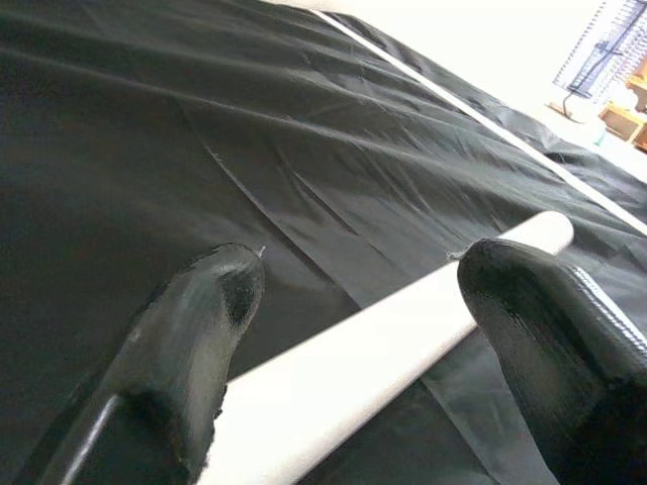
From the viewpoint of this photo, the point at [518, 341] is 8 cm away.
The image puts the point at [207, 343] at a depth of 7 cm.
The point at [224, 252] has a depth from the camera of 9 cm.
The point at [590, 426] appears at a camera distance of 6 cm.
Relative to the camera, the point at [563, 313] sits at a depth of 7 cm.
